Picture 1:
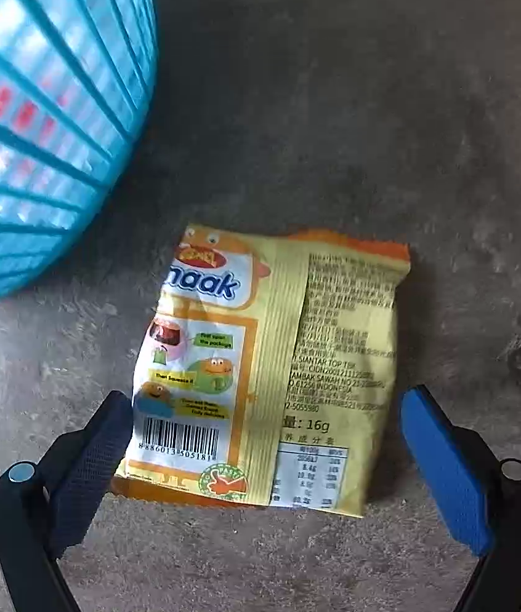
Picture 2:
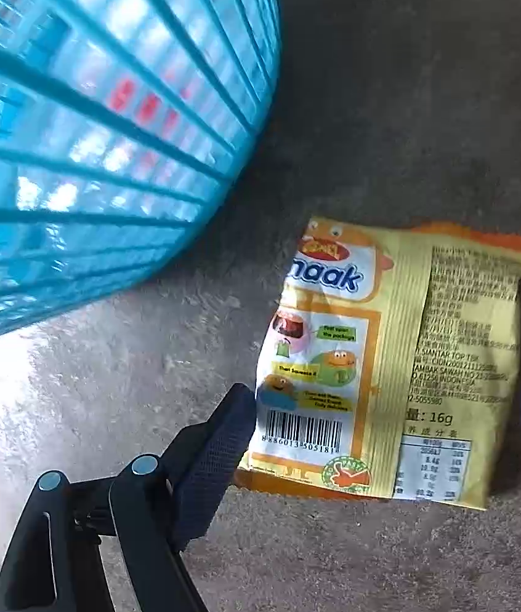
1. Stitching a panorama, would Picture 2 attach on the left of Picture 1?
yes
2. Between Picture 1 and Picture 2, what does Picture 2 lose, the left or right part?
right
